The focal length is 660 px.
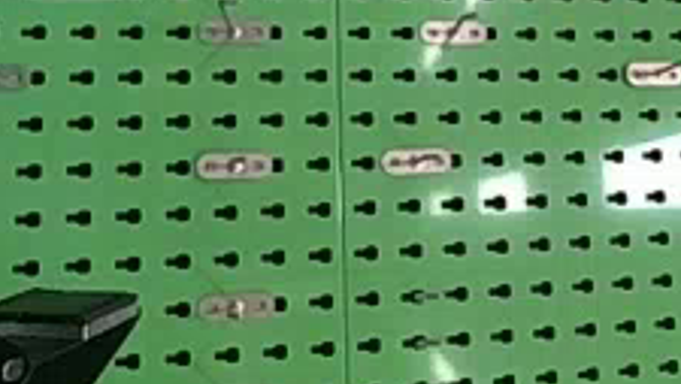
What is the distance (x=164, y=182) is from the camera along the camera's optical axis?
0.791 m

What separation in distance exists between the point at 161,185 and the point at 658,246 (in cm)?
62.2

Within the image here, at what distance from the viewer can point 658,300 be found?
0.806 metres

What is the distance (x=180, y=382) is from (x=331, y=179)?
0.286 metres

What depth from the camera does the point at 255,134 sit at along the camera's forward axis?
0.799m

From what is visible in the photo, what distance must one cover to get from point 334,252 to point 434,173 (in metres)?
0.155

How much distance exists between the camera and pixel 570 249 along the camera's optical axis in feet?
2.643

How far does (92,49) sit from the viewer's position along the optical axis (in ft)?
2.621

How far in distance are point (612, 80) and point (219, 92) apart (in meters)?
0.510

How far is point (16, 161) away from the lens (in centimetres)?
78.7

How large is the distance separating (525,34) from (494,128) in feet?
0.446

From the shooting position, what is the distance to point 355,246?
2.608 feet

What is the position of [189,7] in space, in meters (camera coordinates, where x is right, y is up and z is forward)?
(-0.183, 0.227, 0.808)

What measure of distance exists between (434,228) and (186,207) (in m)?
0.295

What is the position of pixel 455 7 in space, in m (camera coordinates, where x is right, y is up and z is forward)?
(0.150, 0.240, 0.823)

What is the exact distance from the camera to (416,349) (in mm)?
794

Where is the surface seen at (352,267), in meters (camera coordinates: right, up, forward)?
(0.017, -0.089, 0.794)

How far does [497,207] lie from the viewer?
32.24 inches
